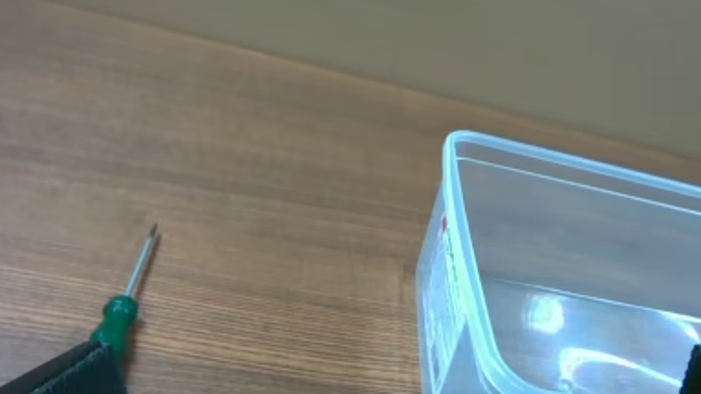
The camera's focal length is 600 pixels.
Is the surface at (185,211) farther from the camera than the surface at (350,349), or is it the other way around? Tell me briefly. The surface at (185,211) is further.
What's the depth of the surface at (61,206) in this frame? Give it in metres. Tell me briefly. Approximately 0.358 meters.
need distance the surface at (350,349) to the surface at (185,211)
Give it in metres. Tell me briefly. Somewhere around 0.138 meters.
